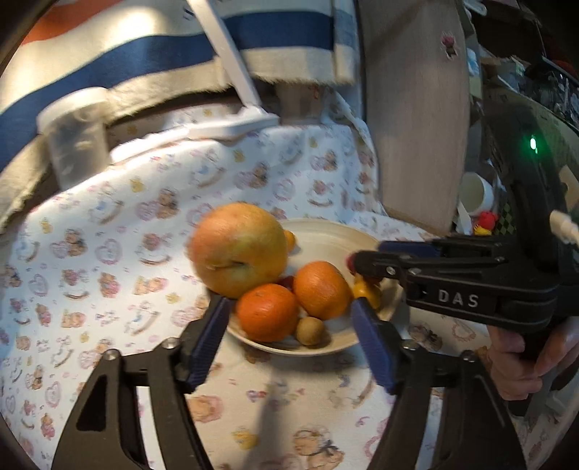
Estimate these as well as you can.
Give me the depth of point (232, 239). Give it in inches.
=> 6.3 in.
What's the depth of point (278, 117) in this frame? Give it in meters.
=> 0.304 m from the camera.
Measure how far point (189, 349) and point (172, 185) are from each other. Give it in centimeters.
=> About 21.5 cm apart.
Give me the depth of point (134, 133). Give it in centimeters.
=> Approximately 25.5 cm.
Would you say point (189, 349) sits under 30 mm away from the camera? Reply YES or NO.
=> NO
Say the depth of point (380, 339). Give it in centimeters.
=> 7.8 cm from the camera.
